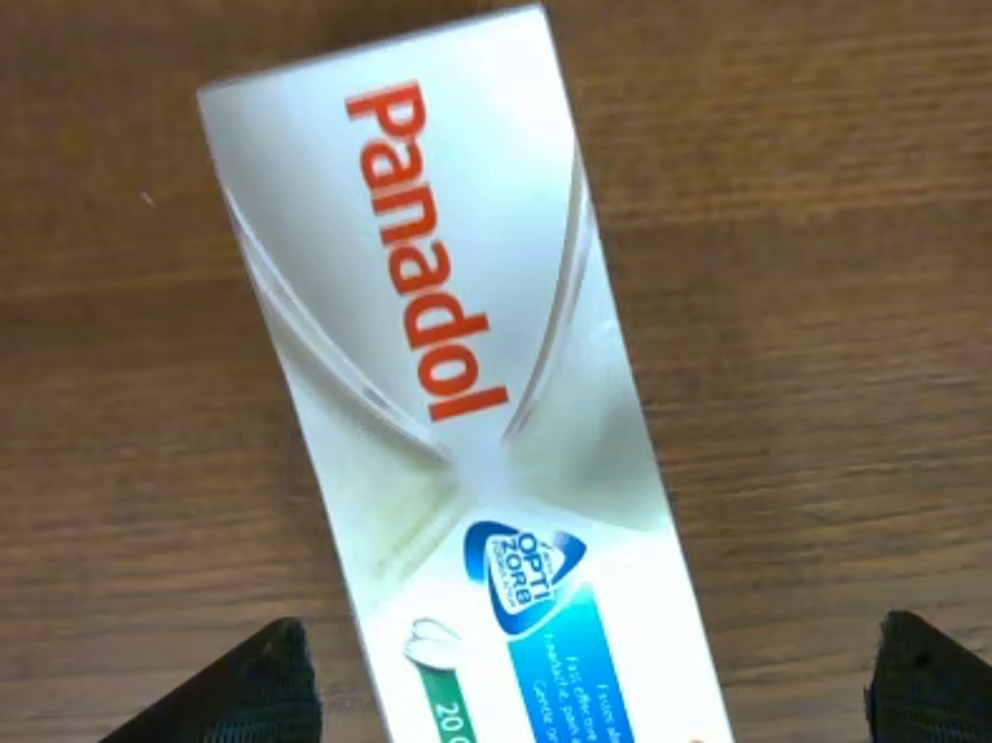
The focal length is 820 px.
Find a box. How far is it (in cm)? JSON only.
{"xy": [394, 147], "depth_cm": 11.6}
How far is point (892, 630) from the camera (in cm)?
9.1
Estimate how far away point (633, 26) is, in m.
0.145
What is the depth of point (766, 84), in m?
0.146
